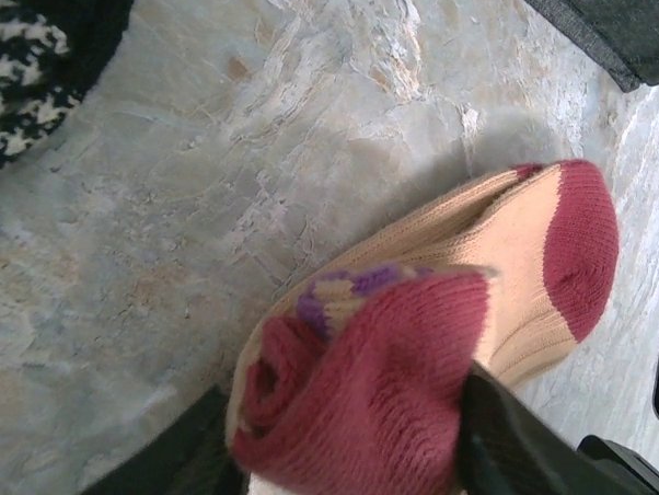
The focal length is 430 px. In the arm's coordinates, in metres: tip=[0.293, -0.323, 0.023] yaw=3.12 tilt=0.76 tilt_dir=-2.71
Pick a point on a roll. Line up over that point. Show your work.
Roll: pixel (360, 396)
Spot straight below the gripper: (355, 381)
Error right in the picture ~ -0.015 m
Error up in the picture ~ 0.011 m, after correcting for the viewing angle (in raw pixels, the point is below the landing spot)
Picture right, in the arm's axes = (cos(yaw), sin(yaw)) = (cos(3.12), sin(3.12)) = (-1.000, 0.022)
Picture up, in the arm's axes = (-sin(yaw), cos(yaw)) = (-0.022, -1.000)
Move = error right * picture right + error up * picture up = -0.015 * (-1.000, 0.022) + 0.011 * (-0.022, -1.000) = (0.015, -0.011) m
Goal = tip + move = (0.293, -0.323) + (0.015, -0.011) = (0.308, -0.334) m
Distance to move = sqrt(0.015**2 + (-0.011)**2) = 0.019 m
Lined up before moving (within 0.02 m)? 0.019 < 0.02, so yes
